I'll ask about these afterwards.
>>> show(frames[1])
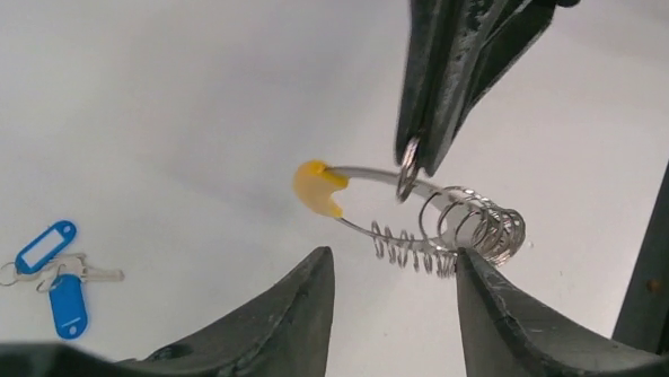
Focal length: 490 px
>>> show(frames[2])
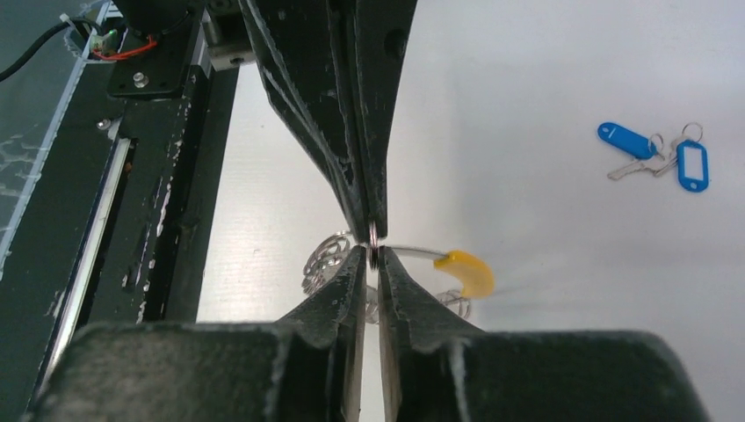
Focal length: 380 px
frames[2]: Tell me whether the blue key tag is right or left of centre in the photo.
right
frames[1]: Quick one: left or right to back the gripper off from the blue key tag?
right
